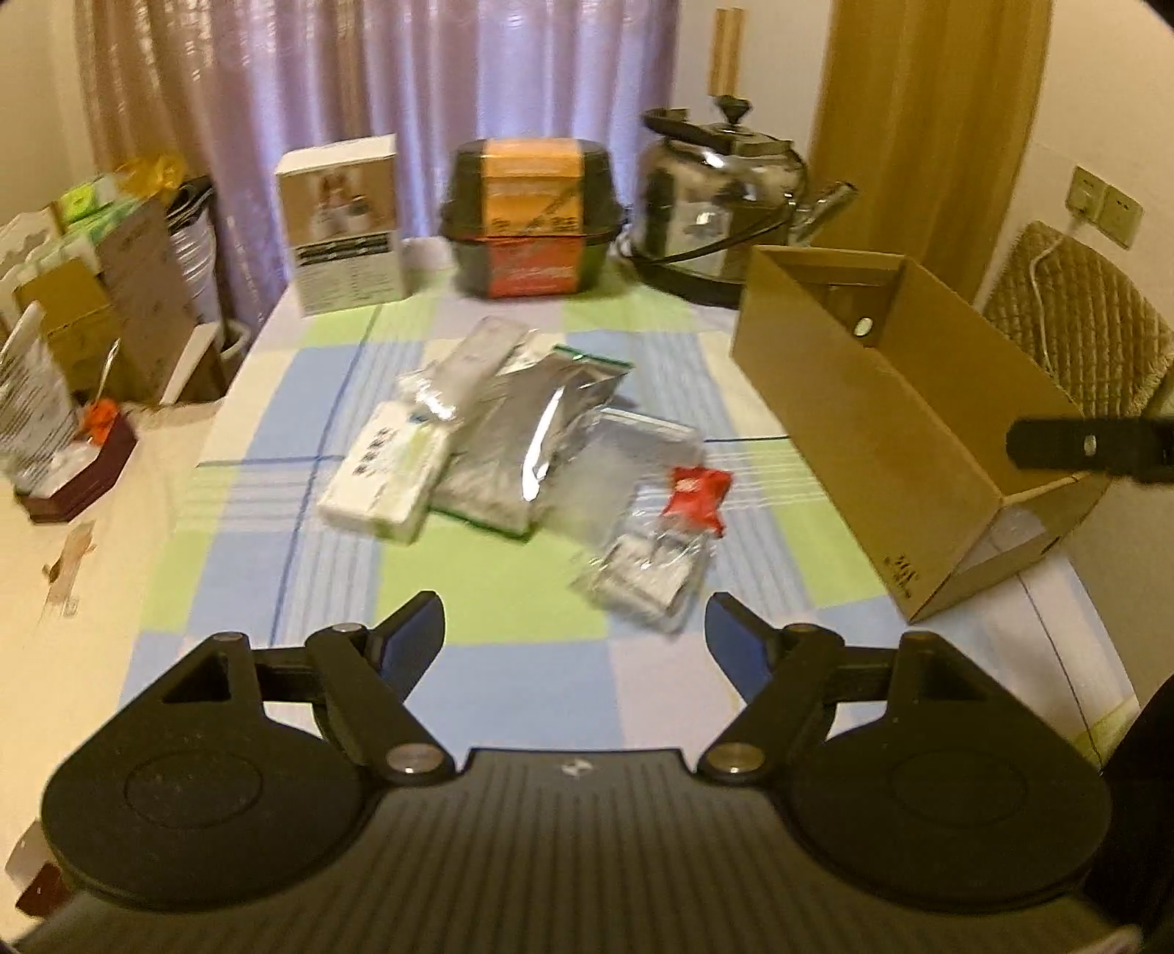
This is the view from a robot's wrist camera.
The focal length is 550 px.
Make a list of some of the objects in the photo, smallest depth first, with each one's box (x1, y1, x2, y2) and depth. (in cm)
1. open cardboard box: [732, 247, 1107, 621]; 31.0 cm
2. clear plastic packet: [574, 484, 712, 633]; 34.4 cm
3. white product box: [318, 401, 451, 542]; 37.1 cm
4. clear plastic packet: [431, 346, 630, 536]; 37.9 cm
5. red packet: [663, 467, 733, 537]; 38.7 cm
6. clear plastic packet: [540, 407, 704, 549]; 40.9 cm
7. clear plastic packet: [399, 316, 531, 423]; 41.8 cm
8. white product box: [275, 135, 409, 313]; 48.6 cm
9. black plastic food container: [441, 139, 623, 298]; 51.7 cm
10. metal kettle: [631, 95, 857, 307]; 54.5 cm
11. purple curtain: [76, 0, 679, 325]; 101.3 cm

